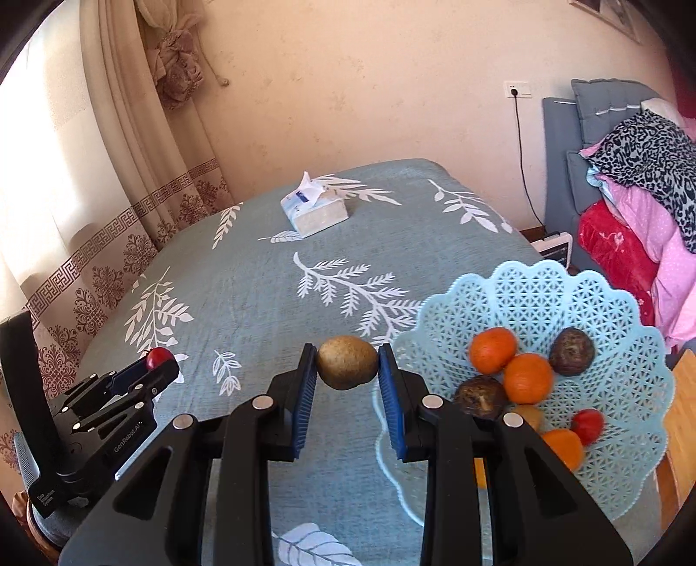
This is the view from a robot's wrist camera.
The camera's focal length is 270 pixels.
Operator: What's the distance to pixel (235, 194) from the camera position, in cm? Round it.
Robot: 120 cm.
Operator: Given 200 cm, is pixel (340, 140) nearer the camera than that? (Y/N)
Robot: Y.
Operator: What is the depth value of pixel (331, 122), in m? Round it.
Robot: 1.02 m.
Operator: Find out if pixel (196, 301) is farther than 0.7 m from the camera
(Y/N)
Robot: N.
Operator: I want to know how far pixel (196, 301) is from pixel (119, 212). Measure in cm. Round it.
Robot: 47 cm.
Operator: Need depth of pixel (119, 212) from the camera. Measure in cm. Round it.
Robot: 53 cm.
